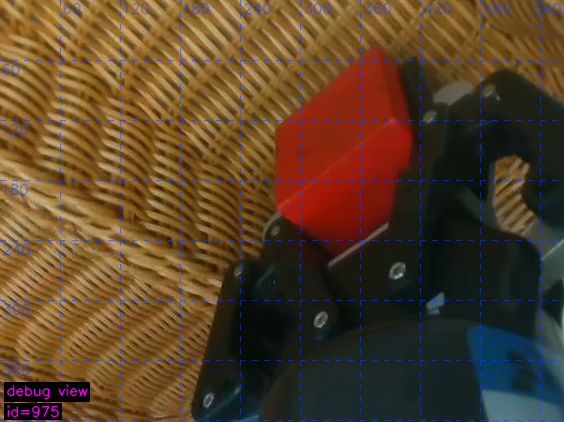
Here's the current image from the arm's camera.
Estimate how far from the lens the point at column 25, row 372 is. The camera's distance to the point at column 25, row 372 comes out to 41.6 cm.
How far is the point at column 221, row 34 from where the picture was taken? Relative to the camera, the point at column 221, row 34 sits at a depth of 27.9 cm.
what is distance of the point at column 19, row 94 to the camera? Seen from the camera, the point at column 19, row 94 lies at a depth of 26.5 cm.
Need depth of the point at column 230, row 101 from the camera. From the lens, the point at column 230, row 101 is about 29.9 cm away.
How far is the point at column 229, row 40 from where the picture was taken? Looking through the camera, the point at column 229, row 40 is about 28.1 cm away.
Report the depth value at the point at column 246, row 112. Along the camera's viewing axis, the point at column 246, row 112 is 30.3 cm out.
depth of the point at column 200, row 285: The depth of the point at column 200, row 285 is 29.7 cm.
